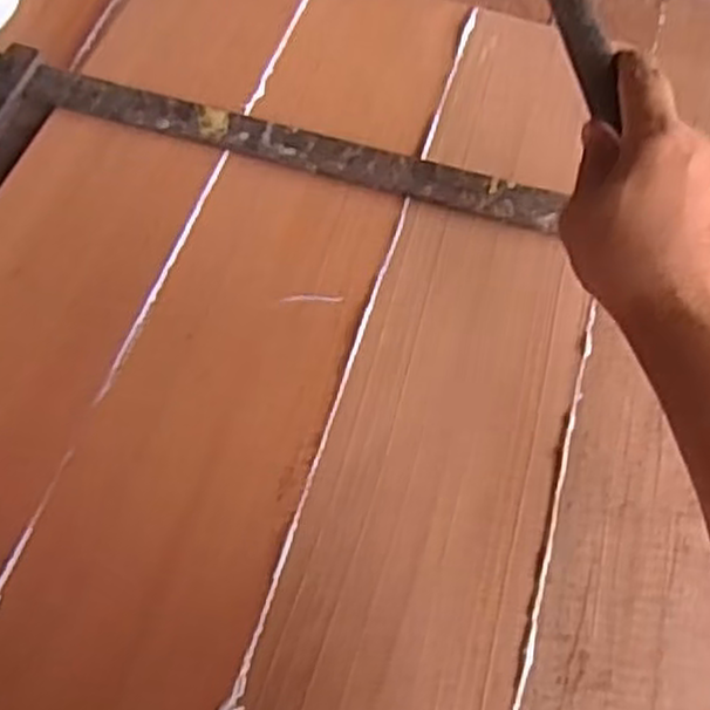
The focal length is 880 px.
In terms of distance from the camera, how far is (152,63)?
69.2cm

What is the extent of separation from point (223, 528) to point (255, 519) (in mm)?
19

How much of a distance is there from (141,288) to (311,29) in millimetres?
293

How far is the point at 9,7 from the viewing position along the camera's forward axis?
896 millimetres

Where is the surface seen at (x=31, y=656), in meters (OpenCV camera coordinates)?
(-0.163, 0.152, 0.415)

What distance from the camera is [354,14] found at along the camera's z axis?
750mm

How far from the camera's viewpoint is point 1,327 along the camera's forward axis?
532 mm

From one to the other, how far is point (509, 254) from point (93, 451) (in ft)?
0.984

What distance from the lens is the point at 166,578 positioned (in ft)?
1.475

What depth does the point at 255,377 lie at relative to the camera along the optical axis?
1.751ft

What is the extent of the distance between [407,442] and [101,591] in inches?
7.60

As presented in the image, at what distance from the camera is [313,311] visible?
56.8 centimetres

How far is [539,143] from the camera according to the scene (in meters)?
0.680

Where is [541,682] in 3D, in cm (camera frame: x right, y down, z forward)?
(9.3, 16.5, 44.2)

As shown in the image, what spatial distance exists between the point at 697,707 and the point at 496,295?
0.269 meters

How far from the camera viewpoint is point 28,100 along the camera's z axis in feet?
2.177

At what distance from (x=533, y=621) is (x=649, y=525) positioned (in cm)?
9.3

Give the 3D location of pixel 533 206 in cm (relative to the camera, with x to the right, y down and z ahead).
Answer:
(11.6, -9.6, 62.4)
